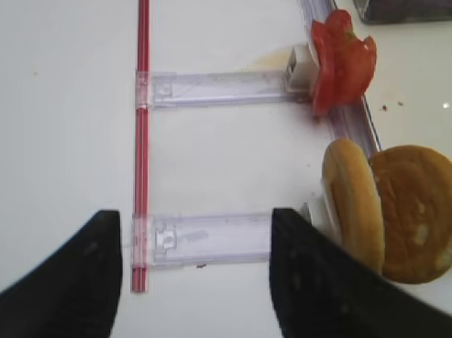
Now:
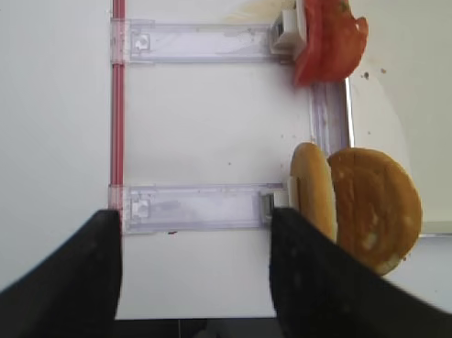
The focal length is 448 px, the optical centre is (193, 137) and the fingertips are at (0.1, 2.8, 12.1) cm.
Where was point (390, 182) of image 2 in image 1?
[428, 163]
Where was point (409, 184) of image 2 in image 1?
[447, 161]
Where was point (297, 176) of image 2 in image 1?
[330, 181]
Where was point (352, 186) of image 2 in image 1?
[390, 184]
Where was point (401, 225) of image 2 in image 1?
[450, 202]
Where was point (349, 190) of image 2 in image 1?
[388, 188]
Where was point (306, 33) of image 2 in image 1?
[318, 58]
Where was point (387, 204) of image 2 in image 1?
[430, 186]
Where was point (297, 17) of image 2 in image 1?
[308, 49]
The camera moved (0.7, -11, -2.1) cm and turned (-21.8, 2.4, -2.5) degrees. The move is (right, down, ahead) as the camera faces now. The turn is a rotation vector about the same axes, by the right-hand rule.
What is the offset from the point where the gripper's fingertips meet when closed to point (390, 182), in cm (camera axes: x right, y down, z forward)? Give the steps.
Same point in image 1: (428, 163)
Lens distortion: small
Without the rotation = (428, 163) rotated by (21.8, -2.4, 2.5) degrees = (417, -1)
Parallax in y = -1 - 182 = -183 px
Pixels from centre = -1 - 137 = -138 px
Depth = (focal length · move down - pixels from centre · move ahead) / parallax = (448 · (-11) - (-138) · (-2.1)) / (-183) = (-4928 - 289.8) / (-183) = -5217.8 / (-183) = 28.5 cm
Right of the camera = (x - centre x) · depth / focal length = (390 - 193) · 28.5 / 448 = 12.5 cm
Down from the camera = (y - centre y) · depth / focal length = (182 - 137) · 28.5 / 448 = 2.9 cm
From the fingertips = (right, down, depth) - fingertips = (12.5, 2.9, 28.5) - (0.1, 2.8, 12.1) = (12.4, 0.1, 16.4) cm
Between the fingers? no
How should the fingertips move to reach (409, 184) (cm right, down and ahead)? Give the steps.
Same point in image 1: (447, 161)
Lens distortion: small
Without the rotation = (447, 161) rotated by (21.8, -2.4, 2.5) degrees = (437, -2)
Parallax in y = -2 - 184 = -186 px
Pixels from centre = -2 - 137 = -139 px
Depth = (focal length · move down - pixels from centre · move ahead) / parallax = (448 · (-11) - (-139) · (-2.1)) / (-186) = (-4928 - 291.9) / (-186) = -5219.9 / (-186) = 28.1 cm
Right of the camera ≈ 13.4 cm
Down from the camera ≈ 2.9 cm
From the fingertips = (right, down, depth) - fingertips = (13.4, 2.9, 28.1) - (0.1, 2.8, 12.1) = (13.3, 0.1, 16.0) cm
Between the fingers? no
